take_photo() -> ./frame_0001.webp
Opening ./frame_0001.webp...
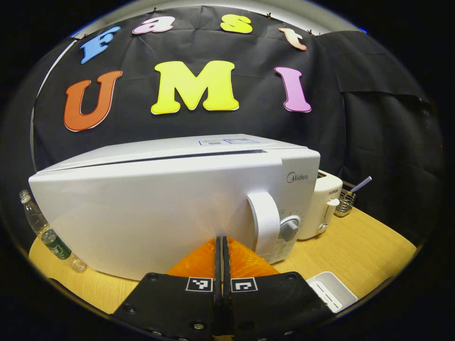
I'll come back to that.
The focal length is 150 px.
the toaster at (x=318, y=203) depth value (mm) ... 236
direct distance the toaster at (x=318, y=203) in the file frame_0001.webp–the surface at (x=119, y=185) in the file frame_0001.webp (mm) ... 295
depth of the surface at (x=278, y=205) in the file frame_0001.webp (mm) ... 155
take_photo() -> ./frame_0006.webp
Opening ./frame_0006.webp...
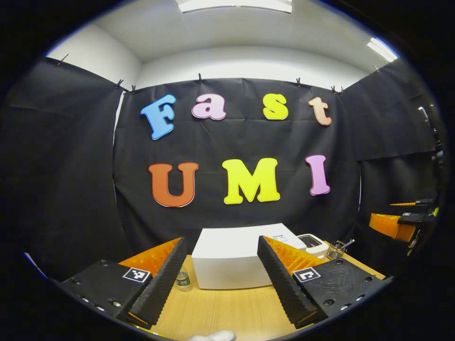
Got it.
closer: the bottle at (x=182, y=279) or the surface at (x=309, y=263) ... surface at (x=309, y=263)
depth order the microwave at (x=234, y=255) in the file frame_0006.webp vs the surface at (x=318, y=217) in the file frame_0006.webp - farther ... surface at (x=318, y=217) in the file frame_0006.webp
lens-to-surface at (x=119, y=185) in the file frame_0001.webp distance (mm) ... 99
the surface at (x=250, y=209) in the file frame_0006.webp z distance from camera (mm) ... 843
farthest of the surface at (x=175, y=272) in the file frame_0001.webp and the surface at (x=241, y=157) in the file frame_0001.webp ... surface at (x=241, y=157) in the file frame_0001.webp
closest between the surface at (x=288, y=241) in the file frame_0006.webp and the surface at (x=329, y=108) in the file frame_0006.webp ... surface at (x=288, y=241) in the file frame_0006.webp
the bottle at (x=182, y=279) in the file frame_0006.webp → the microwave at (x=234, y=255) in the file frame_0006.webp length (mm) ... 217
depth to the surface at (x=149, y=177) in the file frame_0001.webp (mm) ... 105
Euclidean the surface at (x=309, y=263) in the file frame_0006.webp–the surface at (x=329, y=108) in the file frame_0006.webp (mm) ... 1250
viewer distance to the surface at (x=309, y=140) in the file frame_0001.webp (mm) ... 649
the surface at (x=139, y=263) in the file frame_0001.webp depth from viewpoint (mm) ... 127
